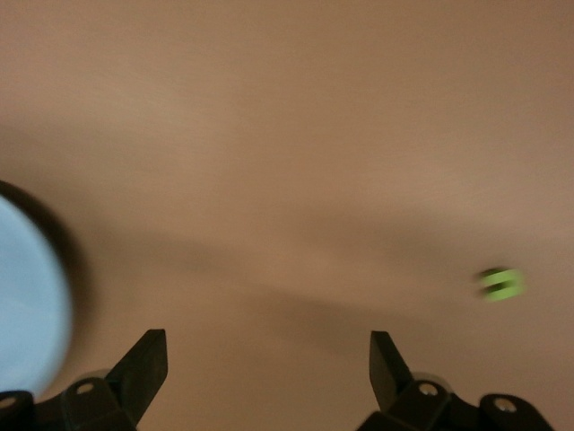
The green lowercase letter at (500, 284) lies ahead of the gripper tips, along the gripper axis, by 121 millimeters.
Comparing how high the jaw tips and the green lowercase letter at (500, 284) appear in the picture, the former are lower.
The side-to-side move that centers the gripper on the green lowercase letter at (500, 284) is 183 millimeters right.
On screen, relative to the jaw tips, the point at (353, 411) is lower.
